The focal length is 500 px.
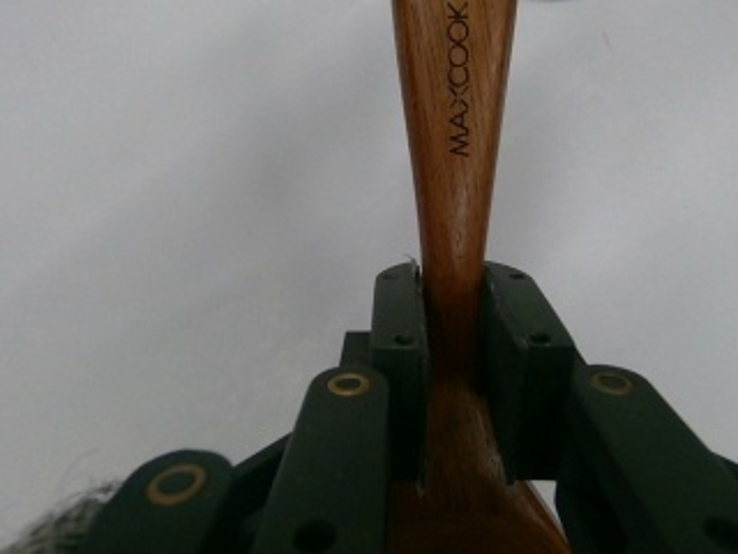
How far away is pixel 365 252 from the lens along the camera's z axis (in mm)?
158

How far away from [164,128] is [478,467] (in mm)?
146

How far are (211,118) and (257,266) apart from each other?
5.4 centimetres

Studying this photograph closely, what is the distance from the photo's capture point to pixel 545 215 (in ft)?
0.52

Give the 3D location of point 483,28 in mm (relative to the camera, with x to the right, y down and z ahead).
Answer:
(20, -43, 85)

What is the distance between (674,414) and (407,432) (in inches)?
1.49

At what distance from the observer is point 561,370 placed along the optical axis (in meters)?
0.07

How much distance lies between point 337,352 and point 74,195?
3.91 inches

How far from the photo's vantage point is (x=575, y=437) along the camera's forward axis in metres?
0.07

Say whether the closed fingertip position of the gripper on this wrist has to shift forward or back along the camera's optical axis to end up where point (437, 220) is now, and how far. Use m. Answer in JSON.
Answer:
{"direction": "back", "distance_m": 0.023}

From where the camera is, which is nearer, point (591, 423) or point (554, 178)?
point (591, 423)

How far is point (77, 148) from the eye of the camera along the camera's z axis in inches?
6.67

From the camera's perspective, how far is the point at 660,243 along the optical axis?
0.510 feet

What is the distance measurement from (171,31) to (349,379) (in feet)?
0.52

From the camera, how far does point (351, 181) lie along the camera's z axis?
164mm

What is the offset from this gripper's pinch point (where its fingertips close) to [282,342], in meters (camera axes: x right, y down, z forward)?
(-0.042, 0.012, 0.040)

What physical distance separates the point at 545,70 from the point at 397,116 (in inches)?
2.15

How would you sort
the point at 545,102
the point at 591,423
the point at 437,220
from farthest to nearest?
the point at 545,102
the point at 437,220
the point at 591,423

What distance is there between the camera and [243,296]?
6.16 inches

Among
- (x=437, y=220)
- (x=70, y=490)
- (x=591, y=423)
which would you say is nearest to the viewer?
(x=591, y=423)

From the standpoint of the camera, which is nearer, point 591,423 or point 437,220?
point 591,423

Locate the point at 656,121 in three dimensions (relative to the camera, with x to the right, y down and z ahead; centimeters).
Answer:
(9.8, -5.3, 16.5)

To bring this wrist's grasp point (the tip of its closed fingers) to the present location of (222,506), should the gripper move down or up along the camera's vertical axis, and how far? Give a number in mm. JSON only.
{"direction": "down", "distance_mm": 18}

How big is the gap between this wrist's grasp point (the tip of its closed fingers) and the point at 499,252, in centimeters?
5.3

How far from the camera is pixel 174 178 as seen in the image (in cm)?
16.6

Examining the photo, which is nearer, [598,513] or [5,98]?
[598,513]

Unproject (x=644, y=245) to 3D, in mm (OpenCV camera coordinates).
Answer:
(89, -10, 156)
